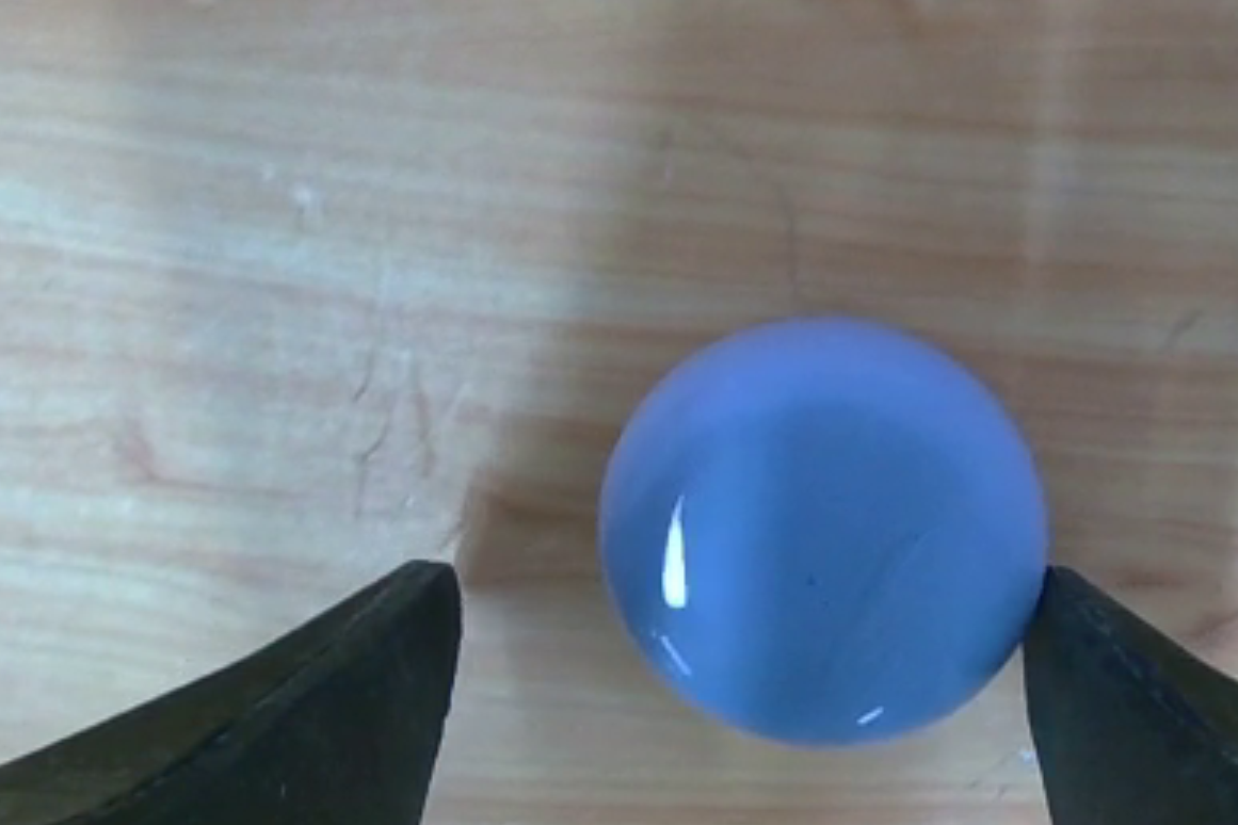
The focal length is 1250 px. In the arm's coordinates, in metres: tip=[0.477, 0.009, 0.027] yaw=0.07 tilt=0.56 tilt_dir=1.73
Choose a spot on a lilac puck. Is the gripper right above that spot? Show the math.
Lilac puck: pixel (823, 516)
Spot straight below the gripper: (736, 599)
Offset right in the image: about 0.010 m
Offset up in the image: about 0.017 m
Image right, in the arm's axes = (cos(yaw), sin(yaw)) = (cos(0.07), sin(0.07)) = (0.998, 0.070)
Image up, in the arm's axes = (-sin(yaw), cos(yaw)) = (-0.070, 0.998)
Move = offset right * image right + offset up * image up = 0.010 * (0.998, 0.070) + 0.017 * (-0.070, 0.998) = (0.009, 0.018) m
New position = tip + move = (0.477, 0.009) + (0.009, 0.018) = (0.486, 0.027) m
Length of the move = sqrt(0.009^2 + 0.018^2) = 0.02012 m
Lined up (within 0.02 m)? 0.02012 >= 0.02, so no
